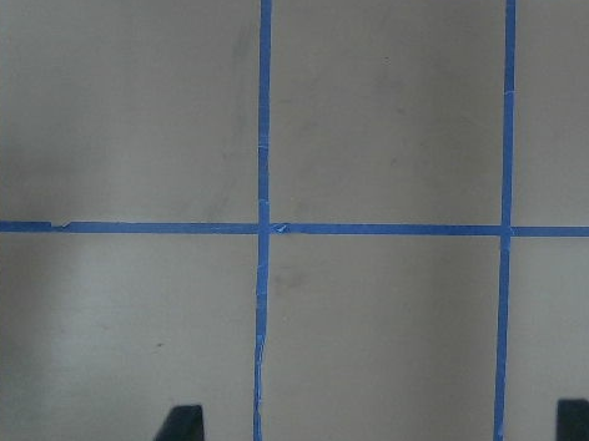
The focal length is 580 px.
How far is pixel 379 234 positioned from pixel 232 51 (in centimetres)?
21.8

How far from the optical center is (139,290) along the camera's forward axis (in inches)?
21.11

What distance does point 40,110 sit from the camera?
0.53 metres

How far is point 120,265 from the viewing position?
53.5 centimetres

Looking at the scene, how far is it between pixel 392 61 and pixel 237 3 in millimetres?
152

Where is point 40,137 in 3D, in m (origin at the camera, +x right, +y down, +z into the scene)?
(-0.224, -0.074, 0.526)

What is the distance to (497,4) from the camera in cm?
54.1

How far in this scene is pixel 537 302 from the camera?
0.56 meters

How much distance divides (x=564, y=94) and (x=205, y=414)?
45.9 centimetres

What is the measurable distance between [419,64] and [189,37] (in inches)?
8.47

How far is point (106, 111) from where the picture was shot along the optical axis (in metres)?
0.53

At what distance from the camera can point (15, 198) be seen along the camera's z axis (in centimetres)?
52.7

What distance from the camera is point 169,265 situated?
1.761 feet

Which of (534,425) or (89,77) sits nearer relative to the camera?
(89,77)

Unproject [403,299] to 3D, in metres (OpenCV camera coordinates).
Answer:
(0.104, 0.076, 0.550)

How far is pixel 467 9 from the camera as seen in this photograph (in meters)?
0.54

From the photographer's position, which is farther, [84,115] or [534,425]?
[534,425]

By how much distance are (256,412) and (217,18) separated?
366 millimetres

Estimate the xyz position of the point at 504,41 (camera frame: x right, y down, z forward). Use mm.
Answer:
(202, -173, 543)

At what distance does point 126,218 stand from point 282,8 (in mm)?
239
